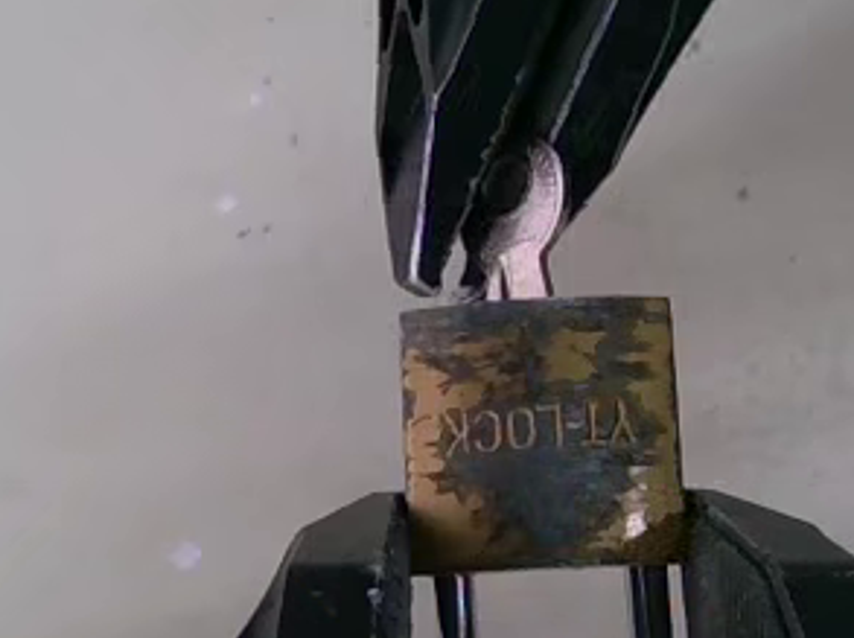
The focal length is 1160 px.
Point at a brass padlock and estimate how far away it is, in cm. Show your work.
Pixel: (540, 409)
Opposite edges: (407, 439), (678, 428)
Apparent span = √((678 - 407)² + (439 - 428)²) = 271 px
Real span ≈ 2.3 cm
Depth = focal length × real span / apparent span = 1160 × 2.3 / 271 = 9.8 cm
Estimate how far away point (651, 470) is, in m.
0.095
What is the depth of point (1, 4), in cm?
33.1
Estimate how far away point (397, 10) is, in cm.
10.7
